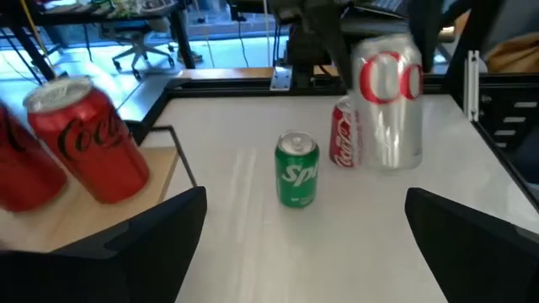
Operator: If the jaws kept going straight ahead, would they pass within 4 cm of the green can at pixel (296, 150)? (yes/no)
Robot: no
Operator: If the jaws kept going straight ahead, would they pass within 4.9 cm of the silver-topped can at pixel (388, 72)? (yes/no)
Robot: no
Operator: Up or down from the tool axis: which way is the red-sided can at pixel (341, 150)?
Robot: To aim directly at the red-sided can at pixel (341, 150), the end effector must shift, in its own frame, down.
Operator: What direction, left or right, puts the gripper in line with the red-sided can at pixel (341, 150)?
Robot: Relative to my fingers, the red-sided can at pixel (341, 150) is on my right.
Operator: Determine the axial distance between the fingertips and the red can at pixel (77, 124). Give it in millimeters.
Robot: Projected onto the approach axis, the distance from the fingertips to the red can at pixel (77, 124) comes to 120 mm.
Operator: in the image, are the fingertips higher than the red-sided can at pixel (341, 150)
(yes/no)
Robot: No.
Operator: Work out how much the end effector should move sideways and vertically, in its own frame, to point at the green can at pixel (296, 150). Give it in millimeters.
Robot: To center the green can at pixel (296, 150) on the tool axis, the gripper moves 23 mm to the right and 66 mm down.
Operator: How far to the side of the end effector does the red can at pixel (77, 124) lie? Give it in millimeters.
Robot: Centering the tool tip on the red can at pixel (77, 124) calls for a sideways translation of 171 mm to the left.
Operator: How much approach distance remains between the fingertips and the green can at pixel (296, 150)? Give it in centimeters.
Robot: Along the tool axis, the green can at pixel (296, 150) sits beyond the tool tip by 25.5 cm.
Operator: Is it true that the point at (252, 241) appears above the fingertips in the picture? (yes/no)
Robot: No.
